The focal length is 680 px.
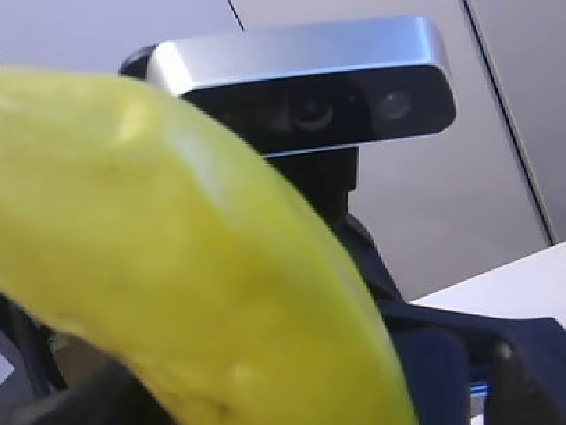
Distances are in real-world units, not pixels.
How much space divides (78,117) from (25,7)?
4.032ft

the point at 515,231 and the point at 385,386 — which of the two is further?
the point at 515,231

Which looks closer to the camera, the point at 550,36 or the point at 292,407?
the point at 292,407

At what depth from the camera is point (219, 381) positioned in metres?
0.089

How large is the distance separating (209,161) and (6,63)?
4.107 feet

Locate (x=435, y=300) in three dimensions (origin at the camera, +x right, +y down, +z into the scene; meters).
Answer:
(0.177, 0.103, 0.782)

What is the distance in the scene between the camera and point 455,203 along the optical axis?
1.281 m

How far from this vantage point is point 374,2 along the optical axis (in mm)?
1169

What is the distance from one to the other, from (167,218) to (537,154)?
1.270 m

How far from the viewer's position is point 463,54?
1175 mm

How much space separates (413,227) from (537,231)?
0.808 ft

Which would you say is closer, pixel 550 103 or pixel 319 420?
pixel 319 420

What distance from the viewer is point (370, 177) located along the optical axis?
4.135 feet

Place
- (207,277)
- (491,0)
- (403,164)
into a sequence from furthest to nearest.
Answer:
(403,164) > (491,0) > (207,277)

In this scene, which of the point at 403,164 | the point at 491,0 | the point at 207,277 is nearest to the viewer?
the point at 207,277

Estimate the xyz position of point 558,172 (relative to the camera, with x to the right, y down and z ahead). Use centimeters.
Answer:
(52.1, -7.5, 126.6)

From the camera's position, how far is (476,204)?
1.283 meters

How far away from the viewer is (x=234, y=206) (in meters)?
0.085

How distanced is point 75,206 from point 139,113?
1.4cm

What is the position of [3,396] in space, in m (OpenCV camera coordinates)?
(-0.171, 0.114, 0.437)

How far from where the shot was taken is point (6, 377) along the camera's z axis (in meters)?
0.442

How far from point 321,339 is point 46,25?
1239 mm

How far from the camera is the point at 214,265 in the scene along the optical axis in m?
0.084
